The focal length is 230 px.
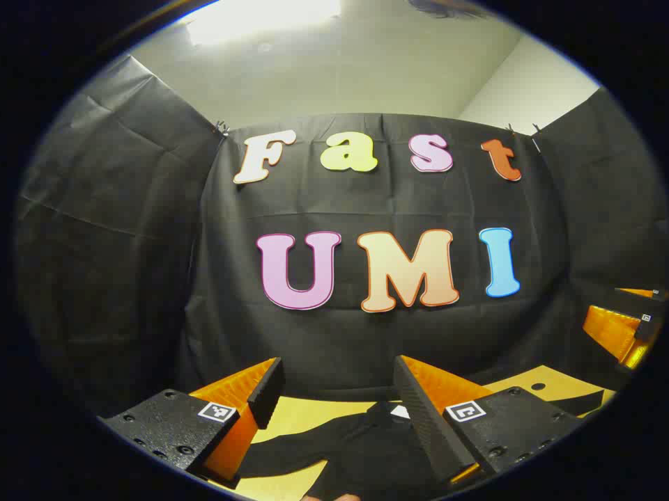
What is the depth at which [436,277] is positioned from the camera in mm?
709

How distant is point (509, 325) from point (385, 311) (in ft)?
1.800

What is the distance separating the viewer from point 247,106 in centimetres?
203.6

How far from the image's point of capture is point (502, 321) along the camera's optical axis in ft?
2.097

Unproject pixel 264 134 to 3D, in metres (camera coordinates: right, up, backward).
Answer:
(-0.400, 0.742, -1.044)

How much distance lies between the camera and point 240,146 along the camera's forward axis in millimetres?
1026

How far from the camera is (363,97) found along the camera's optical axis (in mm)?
2011

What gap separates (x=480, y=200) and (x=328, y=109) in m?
2.382

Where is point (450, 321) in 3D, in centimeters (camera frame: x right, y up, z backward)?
(40.7, -28.6, -66.4)

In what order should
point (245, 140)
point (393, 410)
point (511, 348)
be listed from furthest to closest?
point (245, 140) → point (511, 348) → point (393, 410)

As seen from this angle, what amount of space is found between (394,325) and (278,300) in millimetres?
410

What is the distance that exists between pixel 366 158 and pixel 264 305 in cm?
80.4

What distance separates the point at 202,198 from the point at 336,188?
667 millimetres

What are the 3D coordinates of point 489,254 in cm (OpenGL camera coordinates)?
(59.5, -1.5, -70.0)

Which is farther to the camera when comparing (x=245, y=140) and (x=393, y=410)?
(x=245, y=140)

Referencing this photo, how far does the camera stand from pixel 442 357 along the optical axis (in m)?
0.644

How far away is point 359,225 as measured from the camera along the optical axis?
800 mm

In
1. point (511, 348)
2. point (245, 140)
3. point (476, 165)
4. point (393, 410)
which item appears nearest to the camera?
point (393, 410)

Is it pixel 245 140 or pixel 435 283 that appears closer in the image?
pixel 435 283

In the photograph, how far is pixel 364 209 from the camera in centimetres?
82.2

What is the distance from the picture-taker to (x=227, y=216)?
0.887 meters

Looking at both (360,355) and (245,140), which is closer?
(360,355)

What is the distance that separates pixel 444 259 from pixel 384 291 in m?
0.256
